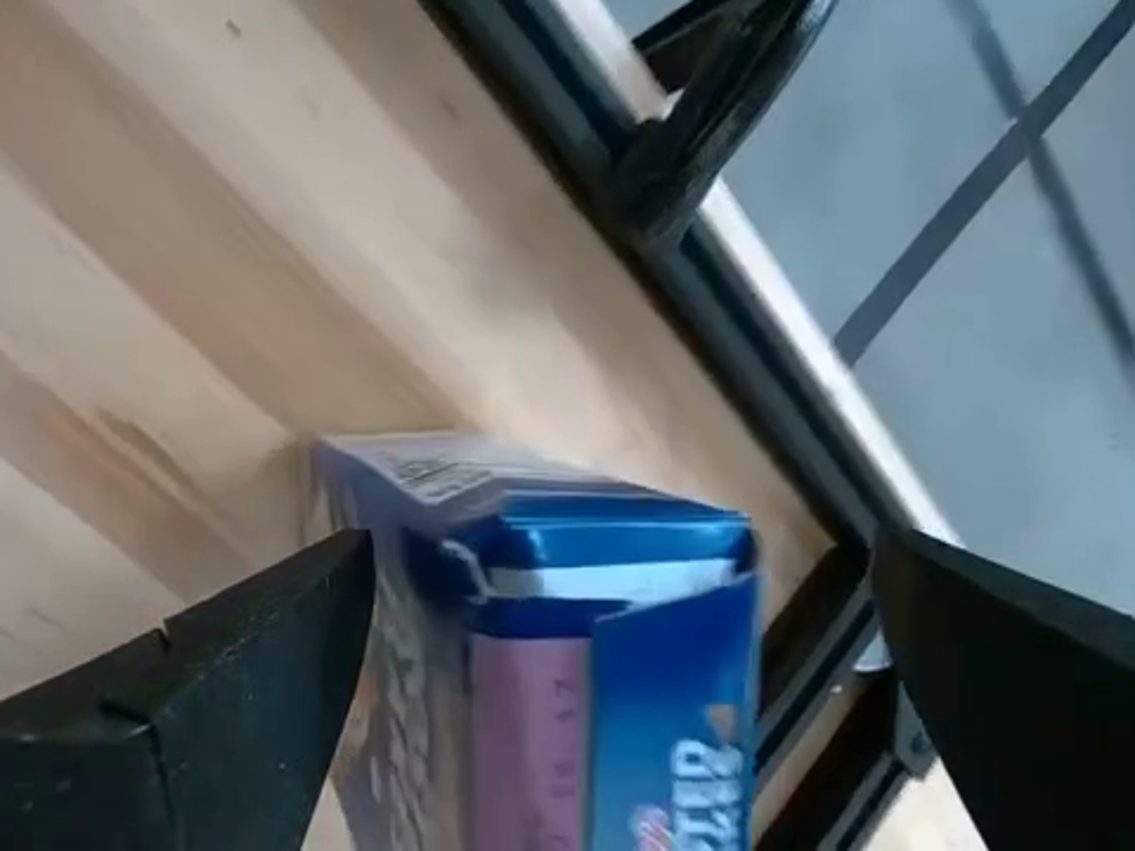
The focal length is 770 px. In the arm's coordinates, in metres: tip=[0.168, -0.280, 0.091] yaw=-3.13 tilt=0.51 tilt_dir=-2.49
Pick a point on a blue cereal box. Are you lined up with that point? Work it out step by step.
Blue cereal box: at (545, 639)
Where the gripper would land: (637, 554)
Gap right in the image ≈ -0.022 m
Gap up in the image ≈ -0.003 m
Image right, in the arm's axes = (cos(yaw), sin(yaw)) = (cos(-3.13), sin(-3.13)) = (-1.000, -0.012)
Image up, in the arm's axes = (-sin(yaw), cos(yaw)) = (0.012, -1.000)
Move = gap right × image right + gap up × image up = -0.022 × (-1.000, -0.012) + (-0.003) × (0.012, -1.000) = (0.022, 0.003) m
Target = tip + move = (0.168, -0.280) + (0.022, 0.003) = (0.190, -0.277) m
Distance to move = √(0.022² + 0.003²) = 0.022 m
Lined up (within 0.02 m)? 0.022 ≥ 0.02, so no
